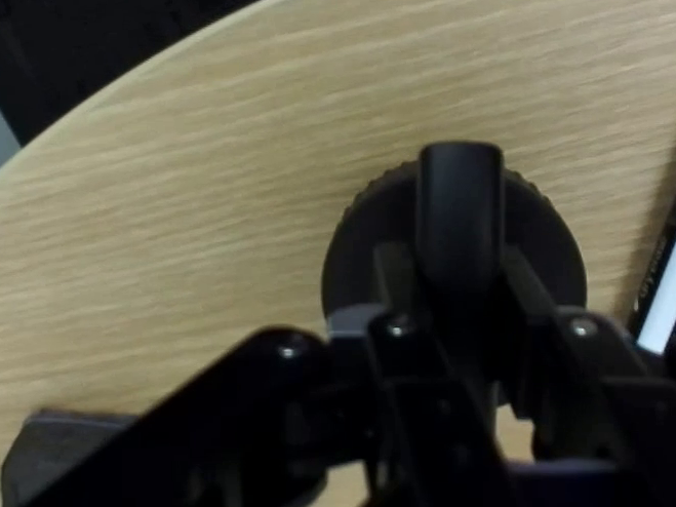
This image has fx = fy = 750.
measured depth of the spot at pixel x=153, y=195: 24.4 cm.
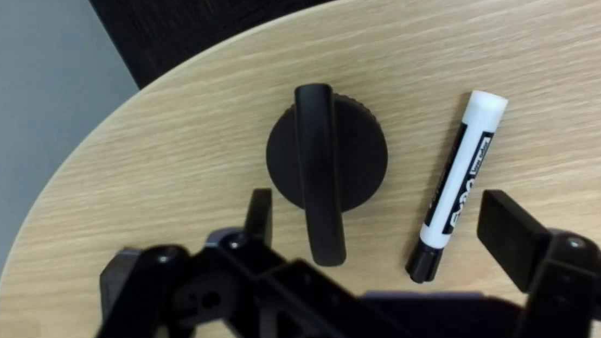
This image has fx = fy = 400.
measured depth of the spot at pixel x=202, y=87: 23.7 cm.
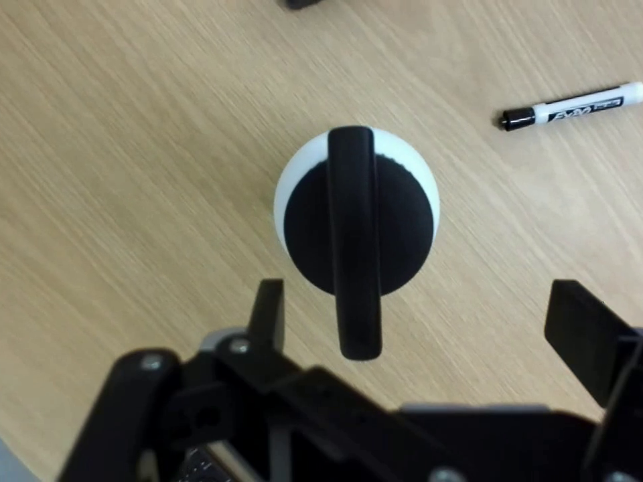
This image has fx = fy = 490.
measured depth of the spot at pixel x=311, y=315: 48.5 cm.
